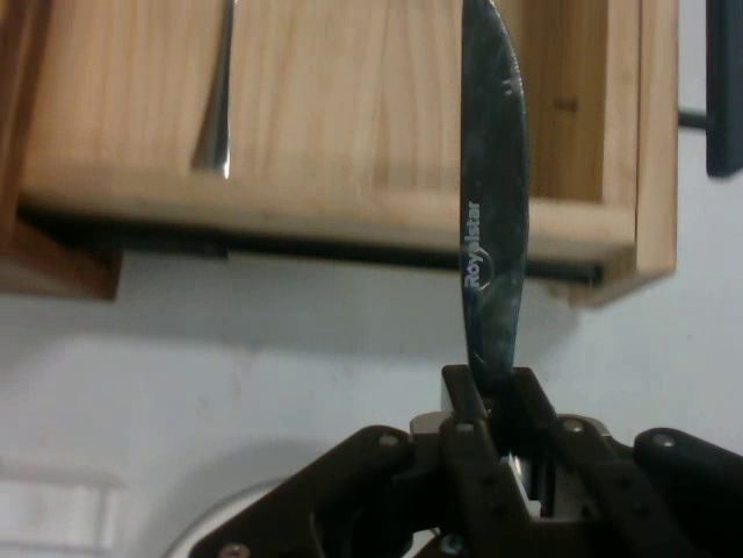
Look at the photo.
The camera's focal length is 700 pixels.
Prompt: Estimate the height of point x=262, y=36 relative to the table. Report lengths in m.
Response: 0.000

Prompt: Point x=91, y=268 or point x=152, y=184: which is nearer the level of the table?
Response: point x=91, y=268

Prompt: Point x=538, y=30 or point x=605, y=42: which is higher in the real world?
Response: point x=605, y=42

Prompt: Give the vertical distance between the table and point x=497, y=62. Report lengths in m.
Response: 0.234

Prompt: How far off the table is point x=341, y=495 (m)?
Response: 0.267

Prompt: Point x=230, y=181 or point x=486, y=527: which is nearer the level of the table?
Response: point x=230, y=181

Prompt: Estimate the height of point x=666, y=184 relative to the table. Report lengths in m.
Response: 0.117

